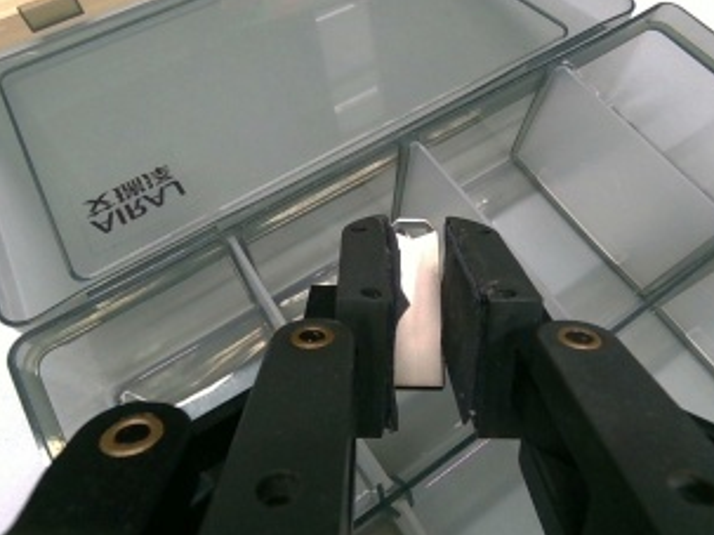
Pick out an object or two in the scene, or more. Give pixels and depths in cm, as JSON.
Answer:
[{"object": "thin pale divider plate", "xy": [420, 326], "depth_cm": 9.8}]

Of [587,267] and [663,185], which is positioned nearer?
[663,185]

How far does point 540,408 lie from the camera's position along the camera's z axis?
72 mm

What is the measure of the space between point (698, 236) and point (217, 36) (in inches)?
6.90

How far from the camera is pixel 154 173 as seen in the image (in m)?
0.153

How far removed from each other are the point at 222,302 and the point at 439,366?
3.02 inches

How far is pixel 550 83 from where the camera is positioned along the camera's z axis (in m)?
0.137

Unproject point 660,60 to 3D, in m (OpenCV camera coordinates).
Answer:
(0.095, -0.065, 0.152)

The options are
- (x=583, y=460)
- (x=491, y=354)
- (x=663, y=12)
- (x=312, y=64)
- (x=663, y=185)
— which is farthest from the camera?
(x=312, y=64)

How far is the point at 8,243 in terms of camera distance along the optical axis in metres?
0.145

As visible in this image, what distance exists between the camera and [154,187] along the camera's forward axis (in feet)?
0.489

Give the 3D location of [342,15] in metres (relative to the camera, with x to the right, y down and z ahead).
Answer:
(-0.005, -0.100, 0.201)

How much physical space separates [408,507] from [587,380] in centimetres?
7.5

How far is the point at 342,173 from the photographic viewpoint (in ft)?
0.400

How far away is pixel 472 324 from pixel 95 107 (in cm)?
15.8

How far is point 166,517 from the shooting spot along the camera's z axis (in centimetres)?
5.4

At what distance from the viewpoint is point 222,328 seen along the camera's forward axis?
146 millimetres

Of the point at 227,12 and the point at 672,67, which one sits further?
the point at 227,12
